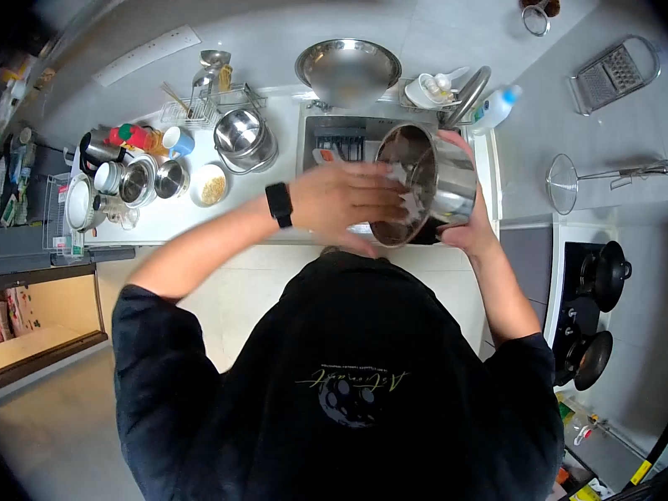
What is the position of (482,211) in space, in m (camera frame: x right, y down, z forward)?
(0.176, -0.046, 0.265)

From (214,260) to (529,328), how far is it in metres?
0.471

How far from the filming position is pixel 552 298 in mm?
787

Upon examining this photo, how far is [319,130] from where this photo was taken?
0.858 m

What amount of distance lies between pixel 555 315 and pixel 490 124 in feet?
2.723

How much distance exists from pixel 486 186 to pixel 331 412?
0.876 m

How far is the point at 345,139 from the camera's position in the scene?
93.8 centimetres

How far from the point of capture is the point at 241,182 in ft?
2.593

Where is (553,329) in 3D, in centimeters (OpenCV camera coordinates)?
(94.8, 34.4, 77.0)

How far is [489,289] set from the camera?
12.72 inches

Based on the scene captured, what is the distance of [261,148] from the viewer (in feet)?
2.280

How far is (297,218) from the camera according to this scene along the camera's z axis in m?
0.317

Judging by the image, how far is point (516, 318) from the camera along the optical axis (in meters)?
0.308

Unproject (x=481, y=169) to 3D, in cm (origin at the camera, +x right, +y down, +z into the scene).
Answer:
(52.7, -29.1, 78.1)

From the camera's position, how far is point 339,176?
0.296 meters

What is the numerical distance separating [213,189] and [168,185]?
7.23 inches
